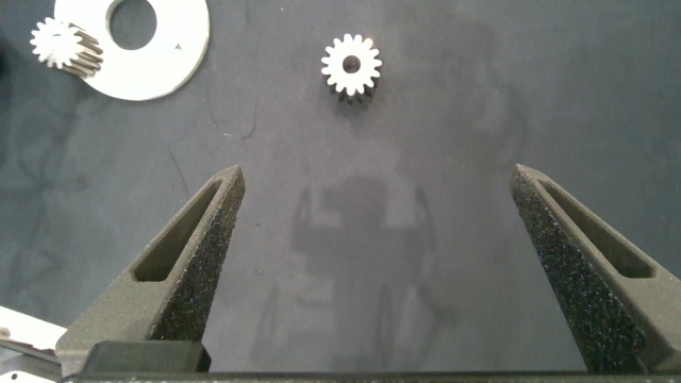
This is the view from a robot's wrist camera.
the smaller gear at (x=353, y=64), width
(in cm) Approximately 4.7 centimeters
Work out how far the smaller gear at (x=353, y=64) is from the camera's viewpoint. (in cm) Approximately 30.0 centimeters
